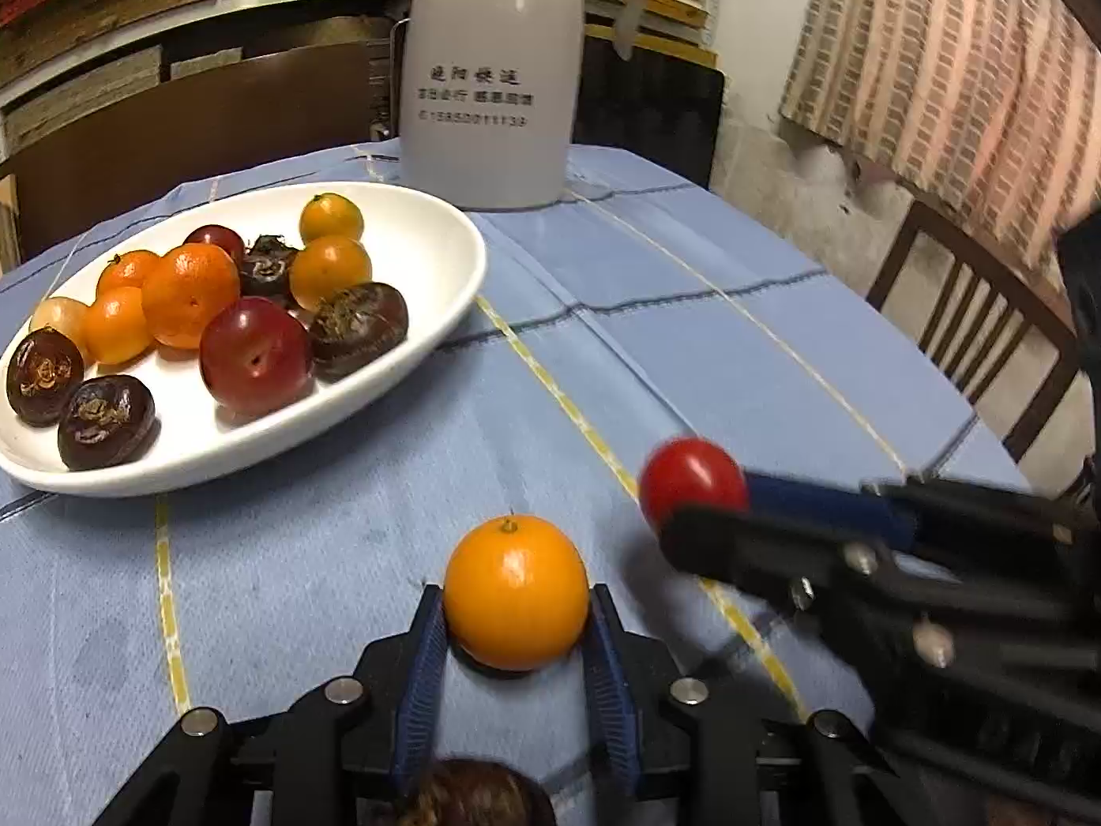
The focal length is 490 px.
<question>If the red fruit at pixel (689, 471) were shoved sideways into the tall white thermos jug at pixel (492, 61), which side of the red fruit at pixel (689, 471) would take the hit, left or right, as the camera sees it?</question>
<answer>left</answer>
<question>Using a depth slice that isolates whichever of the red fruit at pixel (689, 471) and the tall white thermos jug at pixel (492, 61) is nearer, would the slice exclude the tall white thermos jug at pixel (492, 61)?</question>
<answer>yes</answer>
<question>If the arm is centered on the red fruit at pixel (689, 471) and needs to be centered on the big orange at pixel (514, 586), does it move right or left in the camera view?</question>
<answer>left</answer>
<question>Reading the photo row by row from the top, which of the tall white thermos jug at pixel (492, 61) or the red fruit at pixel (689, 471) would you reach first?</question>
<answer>the tall white thermos jug</answer>
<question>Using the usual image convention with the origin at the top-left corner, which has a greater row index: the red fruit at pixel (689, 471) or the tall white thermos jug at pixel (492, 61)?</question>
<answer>the red fruit</answer>
